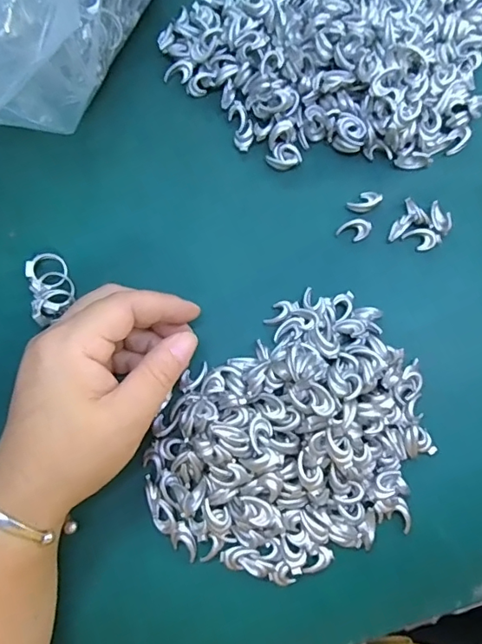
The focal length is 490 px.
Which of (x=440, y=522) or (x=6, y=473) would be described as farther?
(x=440, y=522)

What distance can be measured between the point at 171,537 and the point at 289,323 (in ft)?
0.43

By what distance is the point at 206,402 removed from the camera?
0.27m

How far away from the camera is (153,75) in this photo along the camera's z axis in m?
0.32

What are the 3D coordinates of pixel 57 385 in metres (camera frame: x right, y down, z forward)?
(-0.079, 0.027, 0.212)

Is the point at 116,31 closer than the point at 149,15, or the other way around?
the point at 116,31

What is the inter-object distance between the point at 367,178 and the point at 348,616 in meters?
0.24

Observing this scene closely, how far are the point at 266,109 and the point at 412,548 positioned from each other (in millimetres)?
262

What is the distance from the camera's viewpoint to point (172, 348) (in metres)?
0.25

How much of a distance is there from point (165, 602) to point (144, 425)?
0.335ft

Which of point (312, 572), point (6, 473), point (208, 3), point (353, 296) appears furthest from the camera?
point (208, 3)

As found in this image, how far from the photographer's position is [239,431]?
254 mm

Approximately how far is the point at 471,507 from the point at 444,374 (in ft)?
0.23

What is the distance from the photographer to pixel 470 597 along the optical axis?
256mm

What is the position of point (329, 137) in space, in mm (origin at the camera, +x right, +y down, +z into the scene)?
(54, -112, 299)

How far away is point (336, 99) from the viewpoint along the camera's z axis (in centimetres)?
29.3

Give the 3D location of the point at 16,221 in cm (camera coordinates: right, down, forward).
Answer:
(-13.8, -6.2, 30.3)

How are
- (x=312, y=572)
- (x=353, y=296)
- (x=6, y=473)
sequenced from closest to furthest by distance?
(x=6, y=473) → (x=312, y=572) → (x=353, y=296)

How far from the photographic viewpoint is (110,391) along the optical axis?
23.0 centimetres

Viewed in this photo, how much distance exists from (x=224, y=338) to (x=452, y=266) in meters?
0.14

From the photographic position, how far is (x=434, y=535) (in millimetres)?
263

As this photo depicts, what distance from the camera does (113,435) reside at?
0.22 m

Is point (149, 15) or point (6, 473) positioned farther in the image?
point (149, 15)
